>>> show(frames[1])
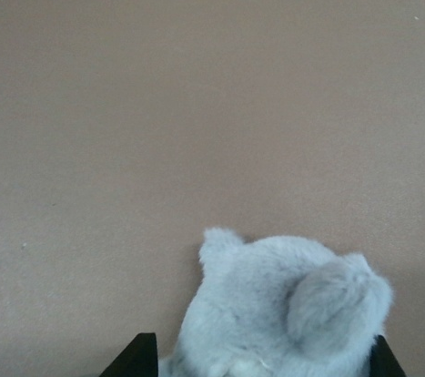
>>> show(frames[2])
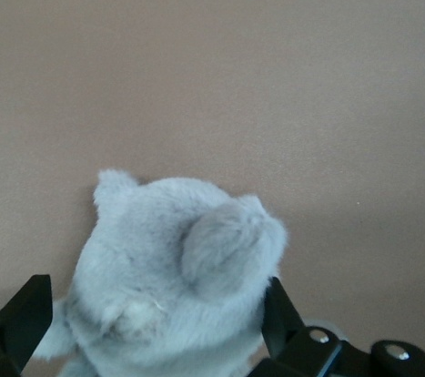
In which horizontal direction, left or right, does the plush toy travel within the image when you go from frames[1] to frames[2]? Left
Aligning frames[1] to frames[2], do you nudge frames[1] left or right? Left
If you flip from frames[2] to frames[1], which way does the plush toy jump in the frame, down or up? Down
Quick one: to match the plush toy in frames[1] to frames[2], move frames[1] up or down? Up
